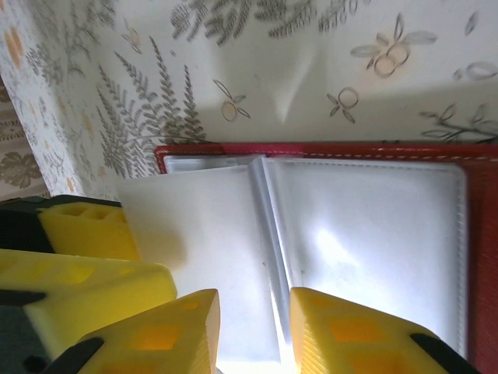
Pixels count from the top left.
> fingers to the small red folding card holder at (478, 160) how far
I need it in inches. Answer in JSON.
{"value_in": 2.7}
